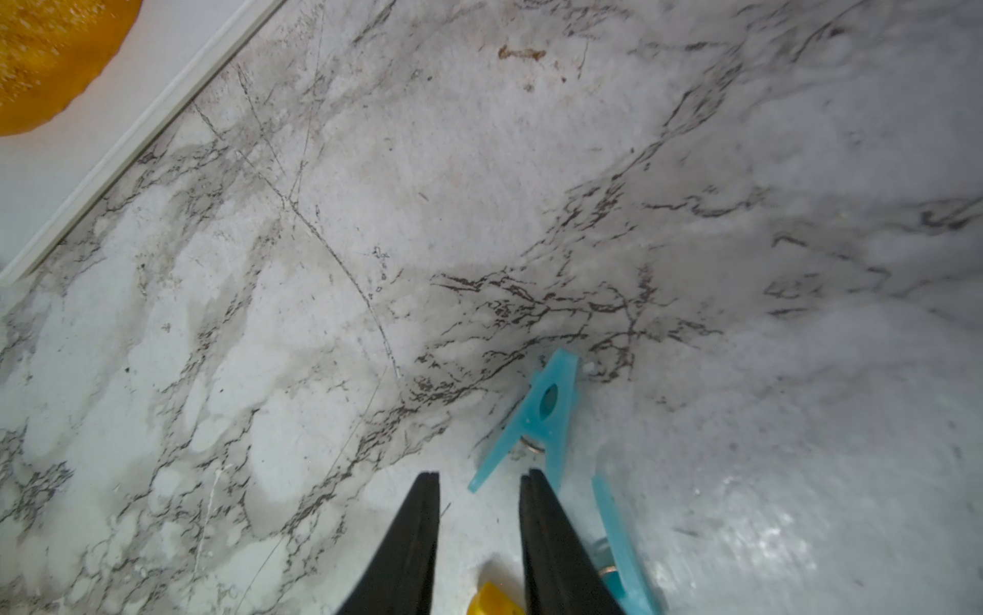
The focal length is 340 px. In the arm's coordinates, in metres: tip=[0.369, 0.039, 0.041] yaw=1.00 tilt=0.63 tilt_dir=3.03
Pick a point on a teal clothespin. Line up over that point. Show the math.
Teal clothespin: at (540, 419)
Going straight down, the gripper lands at: (506, 458)
Error right in the image ≈ 0.012 m
Error up in the image ≈ 0.014 m
Image right, in the arm's axes = (cos(yaw), sin(yaw)) = (cos(1.00), sin(1.00)) = (0.540, 0.841)
Image up, in the arm's axes = (-sin(yaw), cos(yaw)) = (-0.841, 0.540)
Move = error right · image right + error up · image up = 0.012 · (0.540, 0.841) + 0.014 · (-0.841, 0.540) = (-0.005, 0.018) m
Goal = tip + move = (0.369, 0.039) + (-0.005, 0.018) = (0.364, 0.057) m
Distance to move = √((-0.005)² + 0.018²) = 0.019 m
Lined up before moving (within 0.02 m)? 0.019 < 0.02, so yes
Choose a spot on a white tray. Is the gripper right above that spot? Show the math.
White tray: at (210, 35)
Going straight down, the gripper lands at: (506, 458)
Error right in the image ≈ -0.157 m
Error up in the image ≈ 0.185 m
Image right, in the arm's axes = (cos(yaw), sin(yaw)) = (cos(1.00), sin(1.00)) = (0.540, 0.841)
Image up, in the arm's axes = (-sin(yaw), cos(yaw)) = (-0.841, 0.540)
Move = error right · image right + error up · image up = -0.157 · (0.540, 0.841) + 0.185 · (-0.841, 0.540) = (-0.240, -0.032) m
Goal = tip + move = (0.369, 0.039) + (-0.240, -0.032) = (0.129, 0.007) m
Distance to move = √((-0.240)² + (-0.032)²) = 0.242 m
Lined up (within 0.02 m)? 0.242 ≥ 0.02, so no
